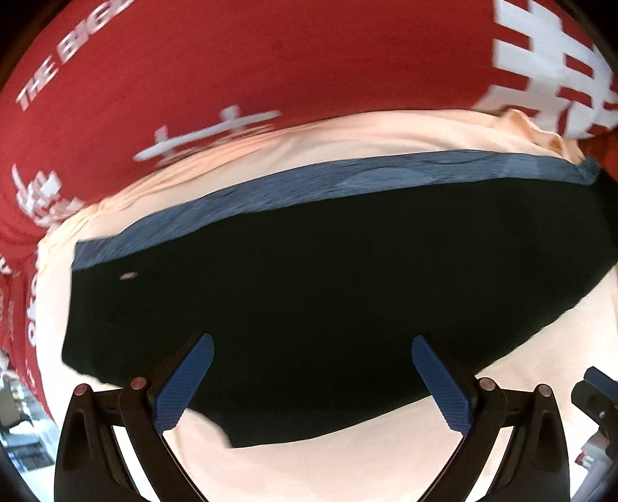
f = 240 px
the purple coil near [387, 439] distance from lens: not in view
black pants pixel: [328, 293]
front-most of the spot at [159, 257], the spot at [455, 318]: the spot at [455, 318]
